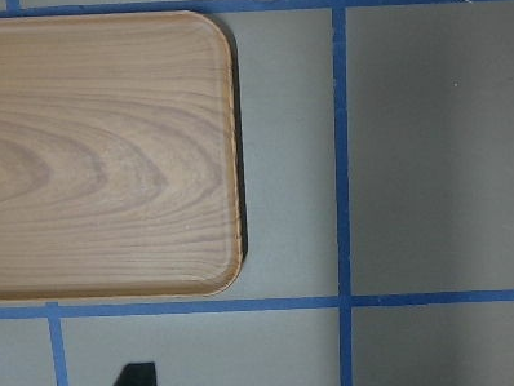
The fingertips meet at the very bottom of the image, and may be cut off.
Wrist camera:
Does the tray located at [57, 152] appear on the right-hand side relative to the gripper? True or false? False.
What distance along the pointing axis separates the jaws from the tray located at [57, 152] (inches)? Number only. 12.3
